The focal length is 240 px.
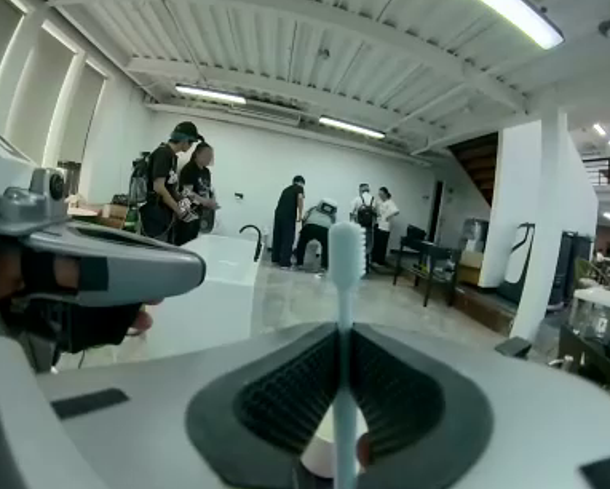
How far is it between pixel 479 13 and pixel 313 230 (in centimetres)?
302.0

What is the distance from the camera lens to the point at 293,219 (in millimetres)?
3283

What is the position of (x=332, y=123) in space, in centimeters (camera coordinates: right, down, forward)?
(36.2, -170.1, 311.7)

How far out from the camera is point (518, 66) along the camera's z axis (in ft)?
4.007

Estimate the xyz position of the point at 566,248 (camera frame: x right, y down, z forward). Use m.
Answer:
(2.719, 0.160, 1.685)

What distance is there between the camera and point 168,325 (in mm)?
1483

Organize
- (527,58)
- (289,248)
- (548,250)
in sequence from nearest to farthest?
(527,58) < (548,250) < (289,248)

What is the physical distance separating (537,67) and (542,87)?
36.1cm

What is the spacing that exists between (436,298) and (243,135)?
3910 millimetres

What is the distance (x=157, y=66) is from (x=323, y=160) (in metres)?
2.874

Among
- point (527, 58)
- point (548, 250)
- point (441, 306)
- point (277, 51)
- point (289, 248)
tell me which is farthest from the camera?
point (289, 248)

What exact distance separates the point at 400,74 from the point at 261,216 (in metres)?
2.986

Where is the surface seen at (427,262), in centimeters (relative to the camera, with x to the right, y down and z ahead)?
(177.7, 31.1, 327.1)

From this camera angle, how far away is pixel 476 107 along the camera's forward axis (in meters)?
2.110

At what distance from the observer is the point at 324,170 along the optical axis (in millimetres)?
3944

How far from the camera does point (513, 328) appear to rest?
1902 mm

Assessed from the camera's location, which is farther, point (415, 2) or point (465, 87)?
point (465, 87)

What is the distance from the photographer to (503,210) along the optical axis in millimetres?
2288

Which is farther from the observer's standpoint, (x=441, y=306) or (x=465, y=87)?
(x=441, y=306)

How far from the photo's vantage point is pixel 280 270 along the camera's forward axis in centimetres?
331.0

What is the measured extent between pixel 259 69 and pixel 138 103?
2438mm

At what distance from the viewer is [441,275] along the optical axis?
9.755 ft
